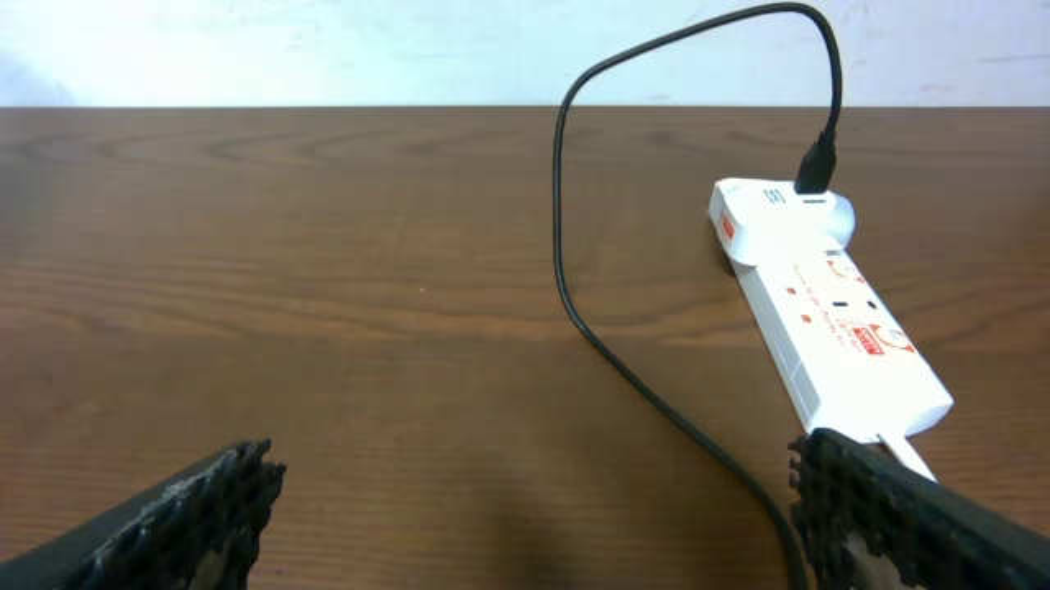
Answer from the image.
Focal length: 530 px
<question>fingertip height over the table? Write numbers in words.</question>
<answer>thirteen centimetres</answer>
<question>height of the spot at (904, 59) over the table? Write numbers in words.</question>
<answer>four centimetres</answer>
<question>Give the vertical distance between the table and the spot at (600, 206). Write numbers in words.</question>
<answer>zero centimetres</answer>
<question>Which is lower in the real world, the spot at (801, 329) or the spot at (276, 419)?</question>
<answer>the spot at (276, 419)</answer>
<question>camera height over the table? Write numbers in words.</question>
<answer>twenty-two centimetres</answer>
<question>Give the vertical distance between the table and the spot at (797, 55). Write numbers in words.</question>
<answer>four centimetres</answer>
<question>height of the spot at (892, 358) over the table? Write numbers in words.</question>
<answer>three centimetres</answer>
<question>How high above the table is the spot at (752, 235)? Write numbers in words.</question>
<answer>four centimetres</answer>
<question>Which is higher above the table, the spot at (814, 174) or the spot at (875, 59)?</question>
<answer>the spot at (814, 174)</answer>
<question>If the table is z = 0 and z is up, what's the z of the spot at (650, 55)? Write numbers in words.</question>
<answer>five centimetres</answer>
